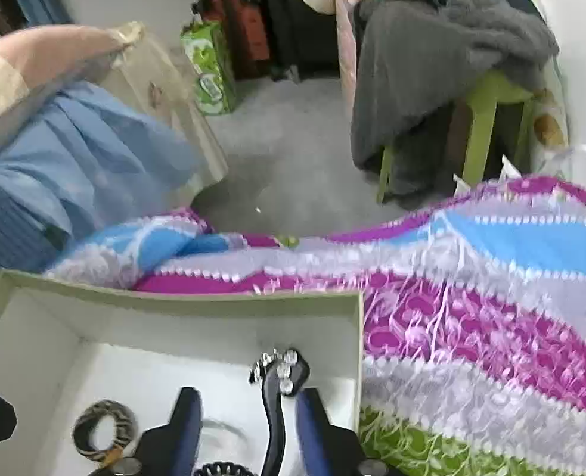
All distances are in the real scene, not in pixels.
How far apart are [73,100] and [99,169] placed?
0.10 m

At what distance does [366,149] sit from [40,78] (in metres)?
0.71

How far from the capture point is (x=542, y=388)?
0.21 metres

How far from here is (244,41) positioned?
55.26 inches

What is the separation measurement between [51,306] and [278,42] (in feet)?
4.69

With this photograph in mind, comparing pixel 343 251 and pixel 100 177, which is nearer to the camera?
pixel 343 251

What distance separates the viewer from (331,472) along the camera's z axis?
0.07 metres

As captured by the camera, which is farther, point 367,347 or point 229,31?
point 229,31

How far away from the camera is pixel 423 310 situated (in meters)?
0.25

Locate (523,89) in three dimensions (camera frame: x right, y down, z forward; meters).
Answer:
(0.409, -0.280, 0.516)

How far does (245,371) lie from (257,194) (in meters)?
0.81

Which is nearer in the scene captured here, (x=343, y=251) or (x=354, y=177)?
(x=343, y=251)

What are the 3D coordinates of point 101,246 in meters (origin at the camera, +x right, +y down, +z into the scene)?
(-0.165, 0.003, 0.289)

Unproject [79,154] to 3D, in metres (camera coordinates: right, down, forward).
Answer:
(-0.264, -0.118, 0.402)

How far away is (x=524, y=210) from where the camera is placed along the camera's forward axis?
308 mm

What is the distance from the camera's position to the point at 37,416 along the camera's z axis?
21.3 cm

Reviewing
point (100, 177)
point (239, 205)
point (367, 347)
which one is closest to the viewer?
point (367, 347)

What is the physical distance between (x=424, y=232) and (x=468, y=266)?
0.184ft

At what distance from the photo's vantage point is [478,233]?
30.0 cm

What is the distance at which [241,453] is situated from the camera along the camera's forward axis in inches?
8.03

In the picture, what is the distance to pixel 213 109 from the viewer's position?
1.35m

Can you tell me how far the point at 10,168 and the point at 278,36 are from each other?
1.30m

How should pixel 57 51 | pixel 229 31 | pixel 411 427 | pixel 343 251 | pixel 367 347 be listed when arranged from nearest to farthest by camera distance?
pixel 411 427 → pixel 367 347 → pixel 343 251 → pixel 57 51 → pixel 229 31
